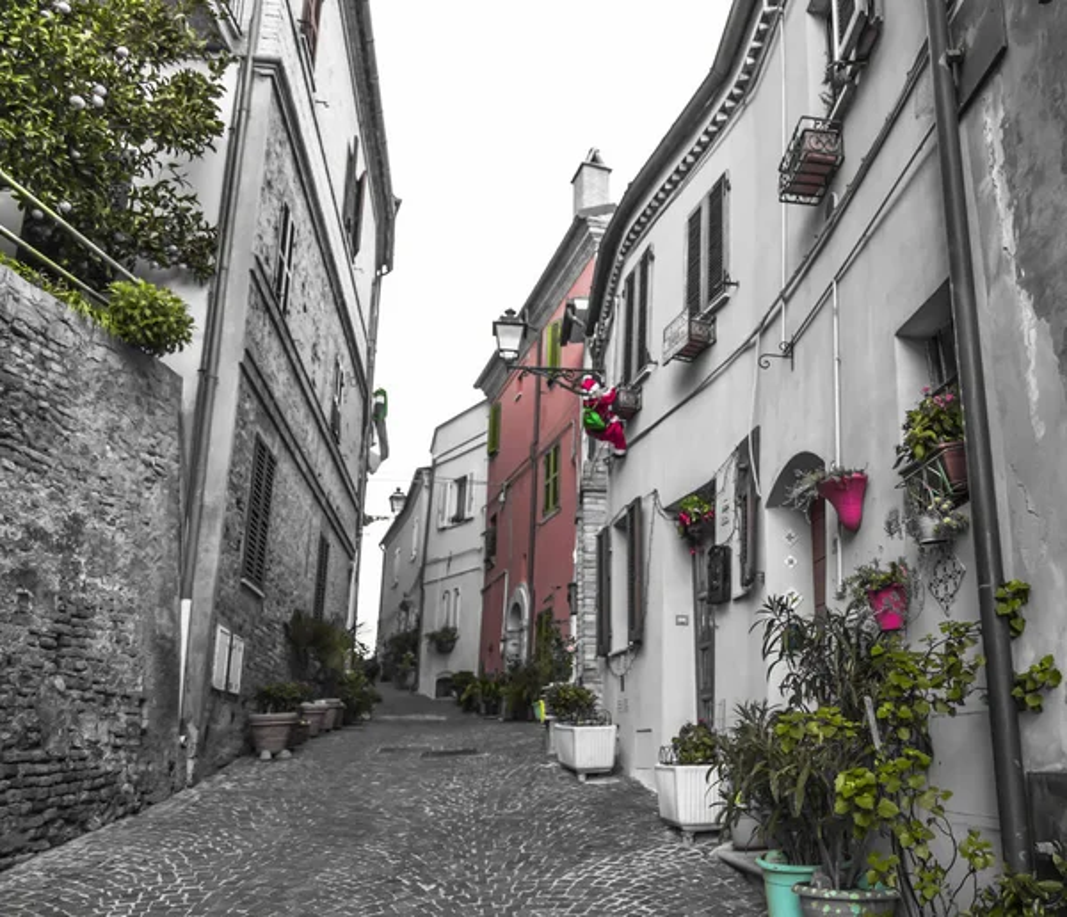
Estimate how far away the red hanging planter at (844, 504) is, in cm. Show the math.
Opposite edges: (852, 470), (852, 532)
Physical size ≈ 34.1 cm
Size in pixels = 532 - 470 = 62 px
Focal length ≈ 1050 px
Distance = focal length · physical size / size in pixels = 1050 · 34.1 / 62 = 577.5 cm
